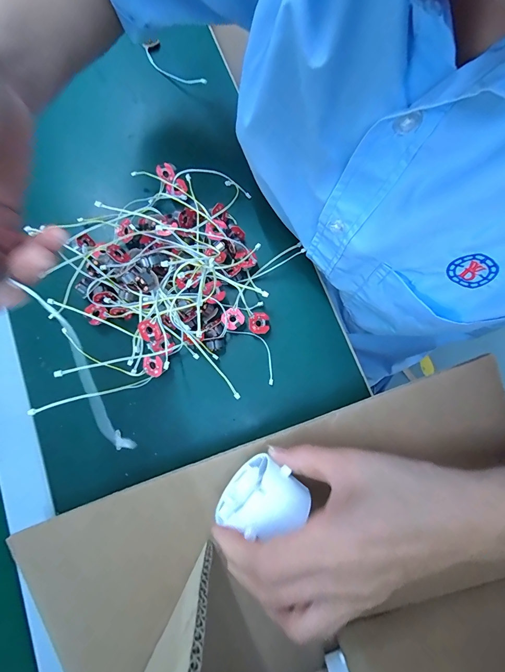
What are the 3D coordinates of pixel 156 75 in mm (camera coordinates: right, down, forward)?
(-107, -289, 357)

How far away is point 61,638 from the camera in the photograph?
0.222 metres

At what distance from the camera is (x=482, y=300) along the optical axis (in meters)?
0.190

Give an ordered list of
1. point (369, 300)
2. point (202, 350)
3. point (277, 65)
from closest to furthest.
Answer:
1. point (277, 65)
2. point (369, 300)
3. point (202, 350)

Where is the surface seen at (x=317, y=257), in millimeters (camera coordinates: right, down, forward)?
(54, -66, 270)

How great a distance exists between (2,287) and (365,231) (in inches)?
7.68

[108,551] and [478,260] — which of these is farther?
[108,551]

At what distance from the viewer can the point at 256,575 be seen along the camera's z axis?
150 mm

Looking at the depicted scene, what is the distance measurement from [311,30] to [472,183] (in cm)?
10.3

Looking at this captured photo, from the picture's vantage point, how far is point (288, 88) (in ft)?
0.574

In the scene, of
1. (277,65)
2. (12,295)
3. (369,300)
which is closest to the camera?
(12,295)

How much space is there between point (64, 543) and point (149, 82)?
1.468 feet

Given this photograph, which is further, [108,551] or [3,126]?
[108,551]

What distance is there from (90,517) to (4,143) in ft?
0.752

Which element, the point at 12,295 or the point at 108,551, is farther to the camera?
the point at 108,551

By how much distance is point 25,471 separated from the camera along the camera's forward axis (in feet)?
0.943

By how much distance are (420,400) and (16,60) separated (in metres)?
0.310

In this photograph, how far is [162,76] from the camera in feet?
1.170

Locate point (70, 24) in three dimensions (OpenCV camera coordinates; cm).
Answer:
(-11.5, -19.8, 20.4)

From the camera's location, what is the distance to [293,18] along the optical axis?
0.494ft

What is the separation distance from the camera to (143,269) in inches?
10.75

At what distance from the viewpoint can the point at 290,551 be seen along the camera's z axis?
15.3 cm
